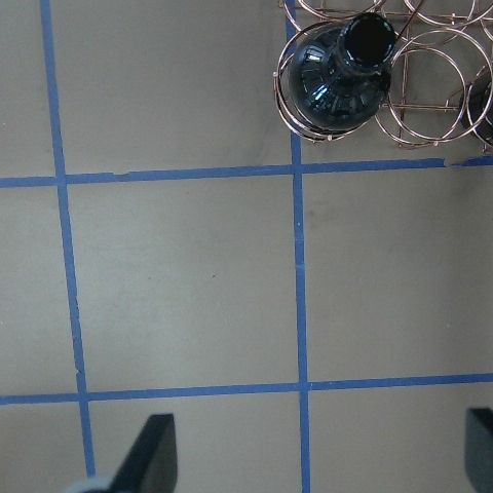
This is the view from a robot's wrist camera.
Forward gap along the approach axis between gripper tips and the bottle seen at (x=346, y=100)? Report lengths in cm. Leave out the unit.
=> 16.3
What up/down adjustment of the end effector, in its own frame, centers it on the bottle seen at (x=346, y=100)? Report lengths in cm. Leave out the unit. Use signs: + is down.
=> -14.0
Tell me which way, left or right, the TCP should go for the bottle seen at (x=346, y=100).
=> right
